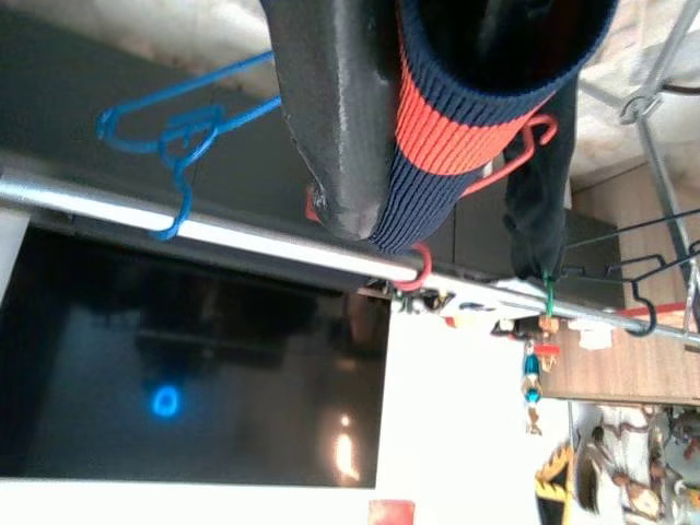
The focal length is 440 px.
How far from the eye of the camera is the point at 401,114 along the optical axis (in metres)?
0.064

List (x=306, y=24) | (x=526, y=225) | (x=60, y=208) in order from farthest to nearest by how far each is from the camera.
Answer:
1. (x=526, y=225)
2. (x=60, y=208)
3. (x=306, y=24)

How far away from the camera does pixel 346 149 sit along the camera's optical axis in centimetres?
6.5

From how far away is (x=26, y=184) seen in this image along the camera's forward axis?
34.4 cm

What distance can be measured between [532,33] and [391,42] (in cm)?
2.1

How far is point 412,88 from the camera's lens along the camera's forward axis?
61mm

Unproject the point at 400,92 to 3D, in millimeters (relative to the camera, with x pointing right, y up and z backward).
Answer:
(8, 25, -63)

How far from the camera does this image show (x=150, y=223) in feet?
1.320

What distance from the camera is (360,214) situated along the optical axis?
0.263 ft

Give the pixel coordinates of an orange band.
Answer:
(446, 139)

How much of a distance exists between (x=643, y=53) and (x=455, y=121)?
1.291 meters

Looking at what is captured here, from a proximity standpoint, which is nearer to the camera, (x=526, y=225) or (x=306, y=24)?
(x=306, y=24)

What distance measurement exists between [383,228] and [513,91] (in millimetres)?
34

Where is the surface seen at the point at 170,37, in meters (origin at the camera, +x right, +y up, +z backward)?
(-0.471, 0.607, -1.153)

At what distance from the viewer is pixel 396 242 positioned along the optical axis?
0.091 metres

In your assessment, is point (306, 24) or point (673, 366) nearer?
point (306, 24)

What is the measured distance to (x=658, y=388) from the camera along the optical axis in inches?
49.95

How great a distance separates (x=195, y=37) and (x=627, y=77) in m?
1.123
